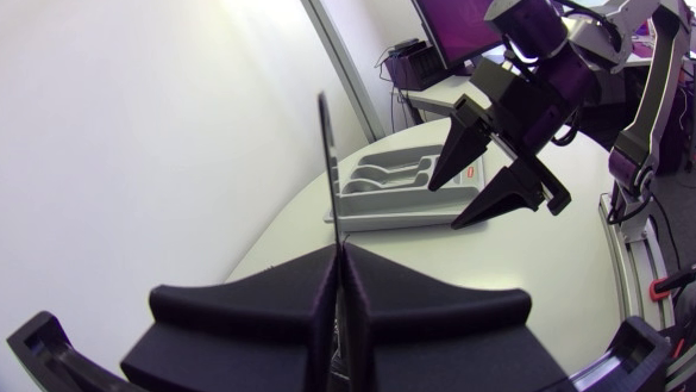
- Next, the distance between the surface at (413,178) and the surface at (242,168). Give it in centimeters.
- 51.2 centimeters
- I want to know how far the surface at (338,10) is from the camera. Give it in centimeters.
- Looks like 133.1 centimeters.
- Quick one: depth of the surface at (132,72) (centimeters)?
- 47.8 centimeters or so.
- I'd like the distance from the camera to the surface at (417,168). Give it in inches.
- 27.2 inches, roughly.
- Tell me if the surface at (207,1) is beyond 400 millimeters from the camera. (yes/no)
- Yes
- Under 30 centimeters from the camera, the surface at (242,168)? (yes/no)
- No
